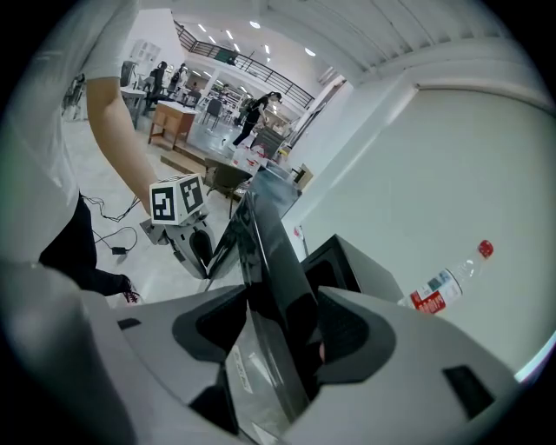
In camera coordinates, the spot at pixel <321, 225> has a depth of 124 cm.
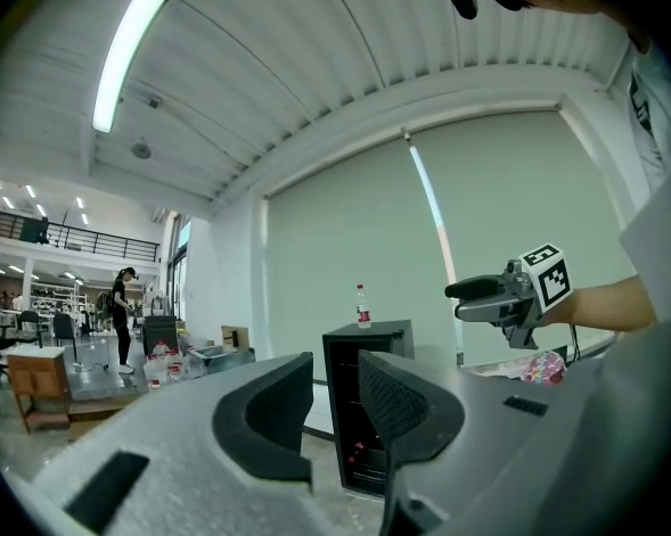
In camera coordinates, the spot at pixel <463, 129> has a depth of 105 cm.
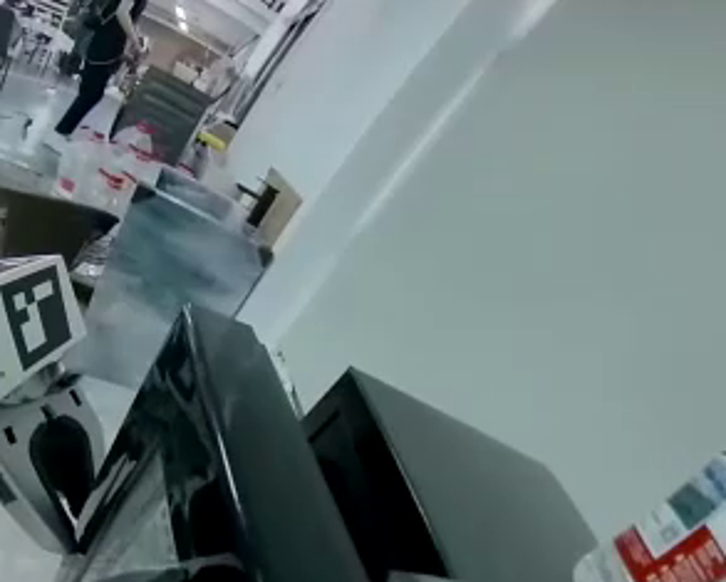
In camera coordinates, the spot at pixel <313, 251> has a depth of 139 cm.
